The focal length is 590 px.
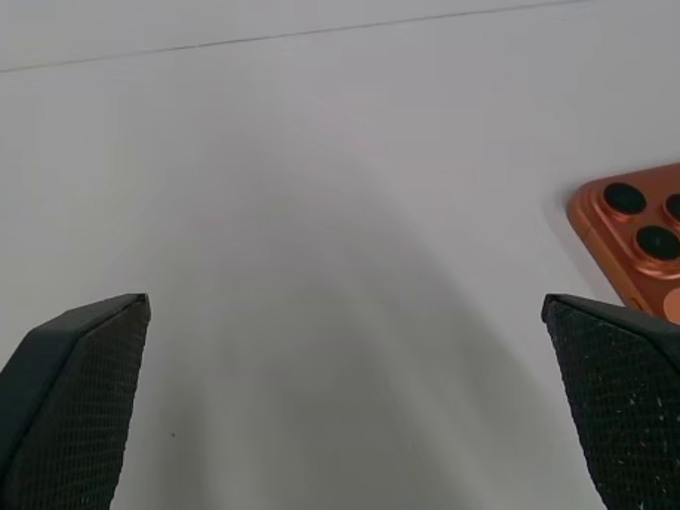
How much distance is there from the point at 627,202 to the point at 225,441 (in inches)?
5.89

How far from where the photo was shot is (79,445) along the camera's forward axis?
0.224 feet

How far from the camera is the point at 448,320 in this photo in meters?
0.180

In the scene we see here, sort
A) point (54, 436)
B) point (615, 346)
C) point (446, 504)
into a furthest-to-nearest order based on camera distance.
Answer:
point (446, 504) > point (615, 346) > point (54, 436)

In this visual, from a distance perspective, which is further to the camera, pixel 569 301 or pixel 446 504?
pixel 446 504

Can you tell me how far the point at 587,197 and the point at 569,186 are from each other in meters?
0.023

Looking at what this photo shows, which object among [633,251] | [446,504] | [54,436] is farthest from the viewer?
[633,251]

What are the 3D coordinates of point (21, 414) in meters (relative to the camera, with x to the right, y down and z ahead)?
(-0.034, 0.017, 0.059)

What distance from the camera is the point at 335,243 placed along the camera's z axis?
19.3 centimetres

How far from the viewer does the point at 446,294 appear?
0.612 ft

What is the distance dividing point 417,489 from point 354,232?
8.5cm

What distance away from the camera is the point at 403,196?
20.8 cm

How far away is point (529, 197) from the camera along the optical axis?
0.217 m

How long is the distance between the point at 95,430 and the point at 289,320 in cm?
10.2

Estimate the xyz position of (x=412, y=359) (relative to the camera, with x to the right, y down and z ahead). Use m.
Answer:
(0.021, 0.030, 0.170)

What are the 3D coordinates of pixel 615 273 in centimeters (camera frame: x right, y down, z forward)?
(8.7, 0.6, 19.1)

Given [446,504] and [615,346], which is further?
[446,504]

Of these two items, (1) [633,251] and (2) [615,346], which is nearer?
(2) [615,346]

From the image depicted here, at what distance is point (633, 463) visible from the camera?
3.07 inches

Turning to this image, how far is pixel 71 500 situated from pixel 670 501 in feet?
0.231

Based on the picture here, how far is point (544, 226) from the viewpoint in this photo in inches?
8.33

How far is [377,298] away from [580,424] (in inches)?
3.68

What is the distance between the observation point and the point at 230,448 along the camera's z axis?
149 mm
